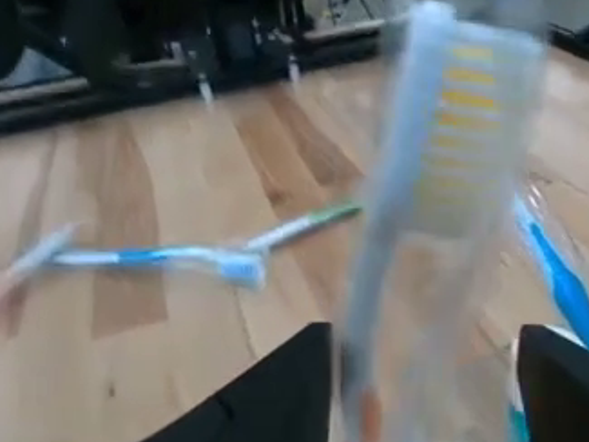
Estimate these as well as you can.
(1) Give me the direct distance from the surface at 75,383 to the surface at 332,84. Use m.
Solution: 0.463 m
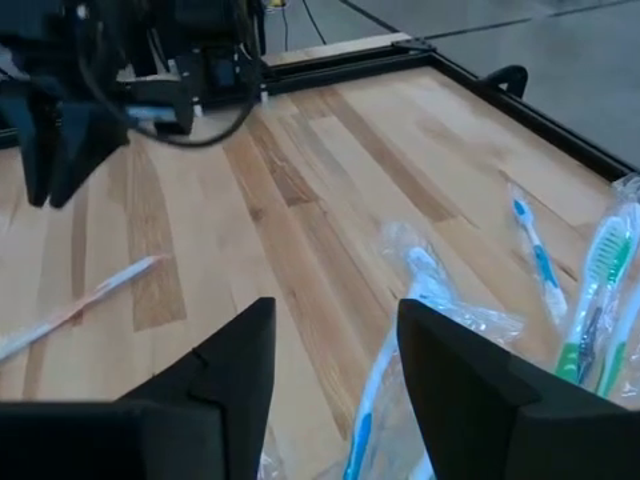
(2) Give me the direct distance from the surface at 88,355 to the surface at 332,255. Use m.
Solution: 0.236 m
